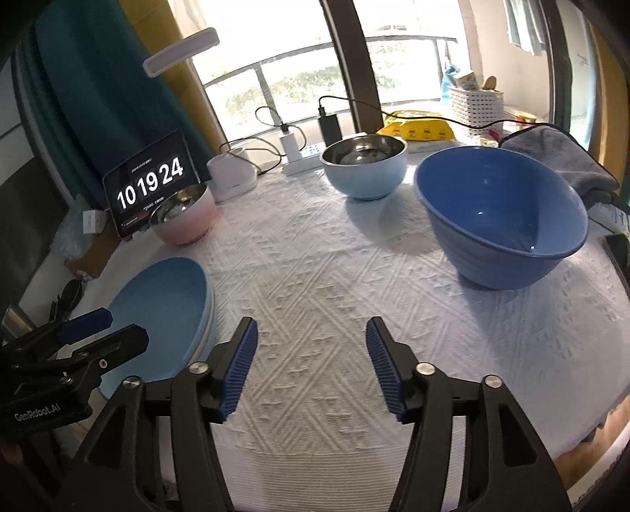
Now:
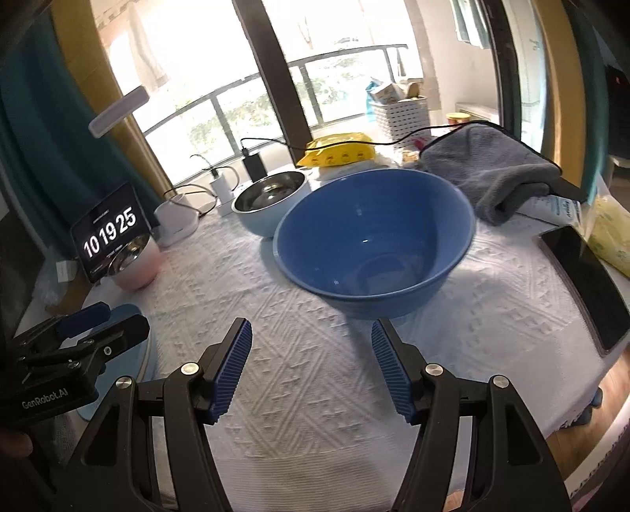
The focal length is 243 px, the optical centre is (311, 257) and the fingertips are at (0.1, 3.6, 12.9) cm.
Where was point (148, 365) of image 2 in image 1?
[210, 334]
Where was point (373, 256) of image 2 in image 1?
[487, 229]
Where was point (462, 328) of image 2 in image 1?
[559, 306]
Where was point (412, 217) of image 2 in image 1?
[519, 199]
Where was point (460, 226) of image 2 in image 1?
[570, 213]
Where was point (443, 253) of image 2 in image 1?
[545, 238]
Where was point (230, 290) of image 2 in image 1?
[317, 250]
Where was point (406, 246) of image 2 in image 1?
[511, 226]
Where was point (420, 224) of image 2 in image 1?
[525, 208]
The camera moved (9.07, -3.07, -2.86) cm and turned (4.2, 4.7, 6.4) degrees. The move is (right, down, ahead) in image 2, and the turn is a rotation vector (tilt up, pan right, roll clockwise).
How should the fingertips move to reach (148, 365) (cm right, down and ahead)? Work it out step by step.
Match in image 1: (210, 334)
Lens distortion: too large to triangulate
Estimated depth ≈ 21.5 cm
Right of the camera ≈ -19.0 cm
Down from the camera ≈ 12.6 cm
From the fingertips = (right, down, depth) − fingertips = (-19.0, 12.6, 21.5) − (0.1, 3.6, 12.9) = (-19.1, 9.0, 8.6) cm
If I closed now, would that point be between the fingertips? no
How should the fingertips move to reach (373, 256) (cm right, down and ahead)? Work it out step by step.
Match in image 1: (487, 229)
Lens distortion: too large to triangulate
Estimated depth ≈ 26.1 cm
Right of the camera ≈ 6.9 cm
Down from the camera ≈ -0.2 cm
From the fingertips = (right, down, depth) − fingertips = (6.9, -0.2, 26.1) − (0.1, 3.6, 12.9) = (6.8, -3.8, 13.2) cm
If I closed now, would that point be between the fingertips? no
